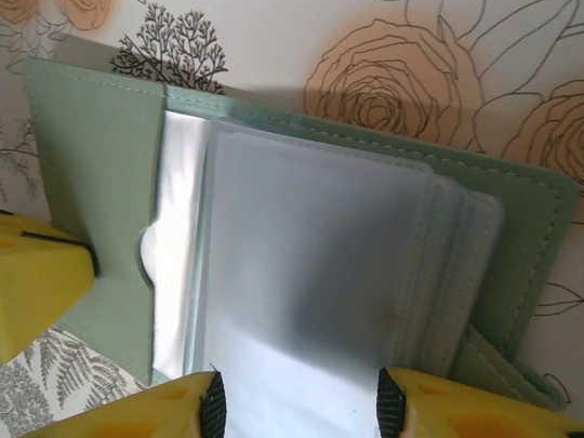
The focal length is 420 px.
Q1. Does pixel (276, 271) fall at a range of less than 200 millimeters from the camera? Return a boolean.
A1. True

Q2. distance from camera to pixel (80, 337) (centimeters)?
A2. About 17.3 centimeters

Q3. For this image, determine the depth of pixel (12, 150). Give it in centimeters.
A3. About 17.4 centimeters

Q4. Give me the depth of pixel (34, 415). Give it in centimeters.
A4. About 21.2 centimeters

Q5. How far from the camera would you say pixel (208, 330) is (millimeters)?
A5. About 127 millimeters

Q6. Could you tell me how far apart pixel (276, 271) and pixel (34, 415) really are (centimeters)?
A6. About 18.6 centimeters

